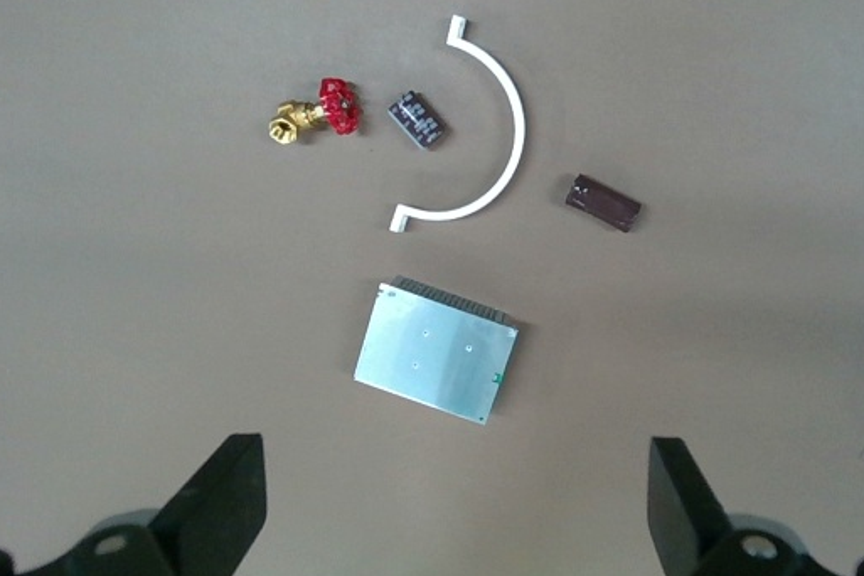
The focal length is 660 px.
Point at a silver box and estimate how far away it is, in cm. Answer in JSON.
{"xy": [437, 351], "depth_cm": 59.2}
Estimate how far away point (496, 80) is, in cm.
58.4
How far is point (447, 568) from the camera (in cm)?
67.1
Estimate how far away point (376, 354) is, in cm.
59.9
